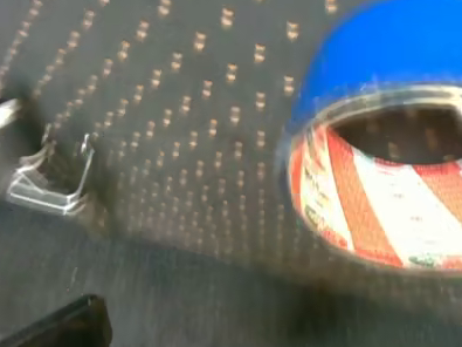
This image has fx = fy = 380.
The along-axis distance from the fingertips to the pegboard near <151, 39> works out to 9.5 centimetres.
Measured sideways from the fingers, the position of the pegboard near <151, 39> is 6.0 centimetres left.
